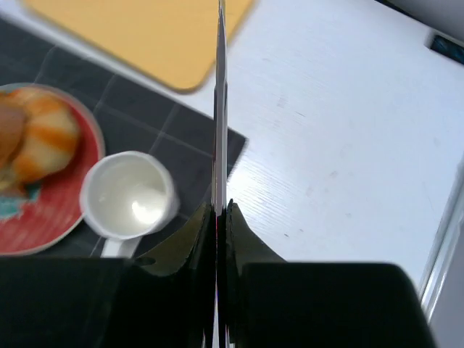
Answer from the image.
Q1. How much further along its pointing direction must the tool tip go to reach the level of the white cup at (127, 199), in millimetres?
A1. about 95 millimetres

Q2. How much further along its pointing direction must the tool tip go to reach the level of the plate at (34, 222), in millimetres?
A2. about 95 millimetres

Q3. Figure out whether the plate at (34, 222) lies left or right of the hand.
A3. left

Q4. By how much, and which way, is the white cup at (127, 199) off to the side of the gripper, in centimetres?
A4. 10.8 centimetres to the left

